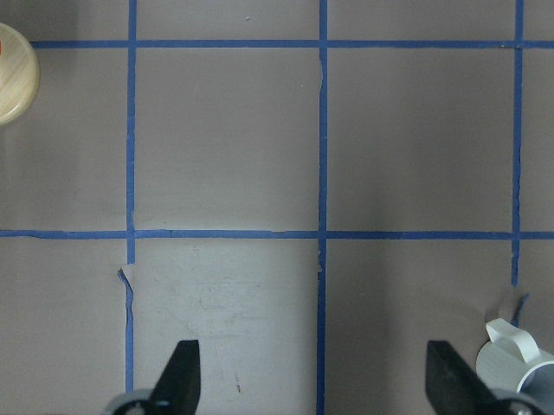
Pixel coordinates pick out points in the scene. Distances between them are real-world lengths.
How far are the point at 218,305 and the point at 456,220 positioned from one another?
0.31m

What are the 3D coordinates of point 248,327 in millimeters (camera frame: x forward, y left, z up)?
(502, 39, -148)

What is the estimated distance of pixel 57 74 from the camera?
1.647 feet

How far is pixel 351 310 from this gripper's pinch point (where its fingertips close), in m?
0.36

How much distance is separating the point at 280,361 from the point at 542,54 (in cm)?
50.3

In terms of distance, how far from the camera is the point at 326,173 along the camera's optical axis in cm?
50.0

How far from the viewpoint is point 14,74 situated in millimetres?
472

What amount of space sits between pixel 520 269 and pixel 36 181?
0.61 meters

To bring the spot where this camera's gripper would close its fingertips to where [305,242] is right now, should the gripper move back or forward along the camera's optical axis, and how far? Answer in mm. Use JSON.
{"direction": "forward", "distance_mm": 340}

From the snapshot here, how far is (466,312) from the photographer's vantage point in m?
0.50

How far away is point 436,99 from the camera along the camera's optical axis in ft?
1.63

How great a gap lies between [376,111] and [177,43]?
263 mm

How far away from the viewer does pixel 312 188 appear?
500 millimetres

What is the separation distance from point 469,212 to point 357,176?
14.6 centimetres

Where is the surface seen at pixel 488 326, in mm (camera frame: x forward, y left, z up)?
(487, -254, -143)

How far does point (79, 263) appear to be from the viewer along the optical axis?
503mm

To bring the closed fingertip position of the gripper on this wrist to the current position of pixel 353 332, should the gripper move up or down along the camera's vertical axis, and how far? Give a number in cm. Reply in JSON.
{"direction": "down", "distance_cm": 9.6}

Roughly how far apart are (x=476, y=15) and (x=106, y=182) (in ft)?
1.66

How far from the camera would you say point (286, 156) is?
0.50 meters

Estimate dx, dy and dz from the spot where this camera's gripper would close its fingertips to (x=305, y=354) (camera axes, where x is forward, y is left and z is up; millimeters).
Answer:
(341, -20, -124)

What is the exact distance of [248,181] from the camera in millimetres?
501

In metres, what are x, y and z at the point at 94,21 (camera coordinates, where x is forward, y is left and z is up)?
(0.501, 0.231, 0.236)
